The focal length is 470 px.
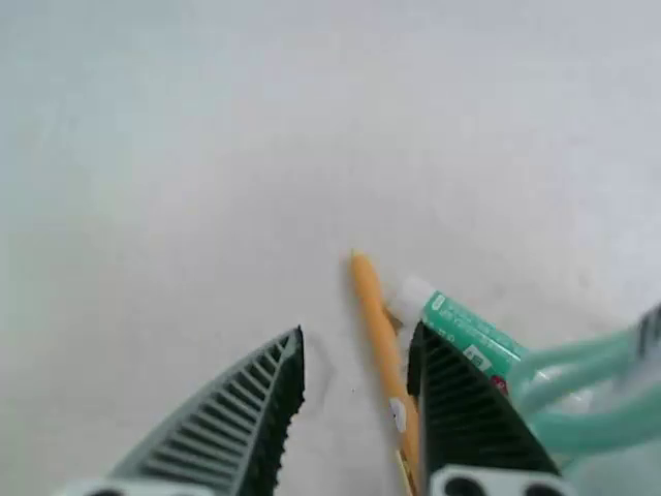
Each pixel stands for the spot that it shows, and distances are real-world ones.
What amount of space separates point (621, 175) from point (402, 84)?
0.329 ft

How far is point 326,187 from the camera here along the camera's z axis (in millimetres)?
201

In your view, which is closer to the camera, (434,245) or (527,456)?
(527,456)

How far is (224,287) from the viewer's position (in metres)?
0.190

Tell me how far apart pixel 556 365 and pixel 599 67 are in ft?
0.451

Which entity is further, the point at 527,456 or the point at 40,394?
the point at 40,394

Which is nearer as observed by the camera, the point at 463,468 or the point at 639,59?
the point at 463,468

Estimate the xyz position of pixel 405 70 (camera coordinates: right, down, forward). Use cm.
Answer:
(3.8, -7.9, 21.4)

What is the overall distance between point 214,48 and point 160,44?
26mm

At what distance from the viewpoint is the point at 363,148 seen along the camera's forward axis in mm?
205

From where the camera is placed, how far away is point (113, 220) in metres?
0.199

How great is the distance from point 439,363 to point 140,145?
163 mm

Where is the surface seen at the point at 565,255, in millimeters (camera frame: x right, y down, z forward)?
(99, 5, 190)

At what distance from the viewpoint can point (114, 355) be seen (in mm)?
184

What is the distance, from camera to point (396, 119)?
0.683ft

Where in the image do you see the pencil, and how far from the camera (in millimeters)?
(369,309), 180 millimeters

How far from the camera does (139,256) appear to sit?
195 mm

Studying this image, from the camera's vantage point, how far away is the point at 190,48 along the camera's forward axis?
220mm
